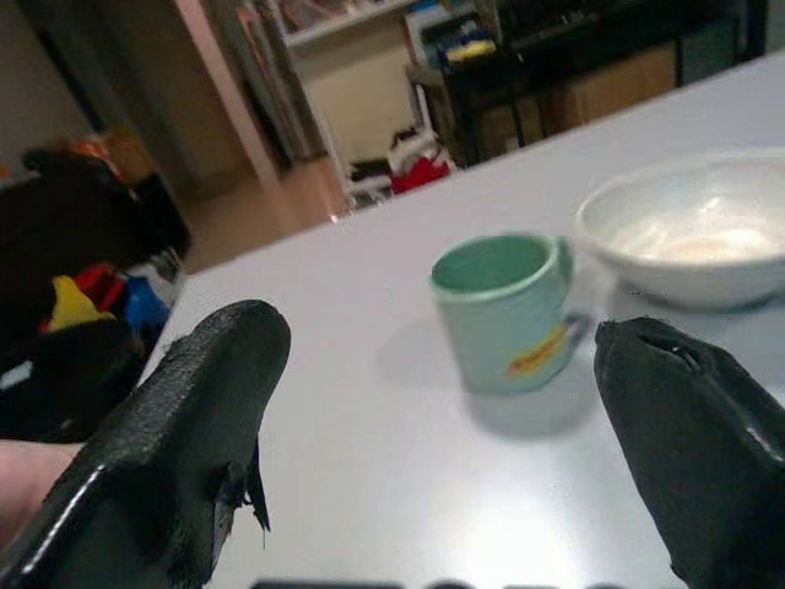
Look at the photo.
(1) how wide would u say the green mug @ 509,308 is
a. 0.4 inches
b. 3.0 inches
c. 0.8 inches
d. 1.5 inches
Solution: b.
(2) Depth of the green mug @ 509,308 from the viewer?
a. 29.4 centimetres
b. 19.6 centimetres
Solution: a.
